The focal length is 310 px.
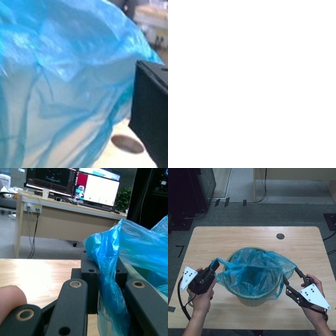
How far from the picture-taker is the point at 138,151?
0.470 m

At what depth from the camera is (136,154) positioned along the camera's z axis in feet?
1.518

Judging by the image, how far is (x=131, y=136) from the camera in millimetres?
510

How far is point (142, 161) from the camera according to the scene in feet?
1.473

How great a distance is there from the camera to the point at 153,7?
1.797m
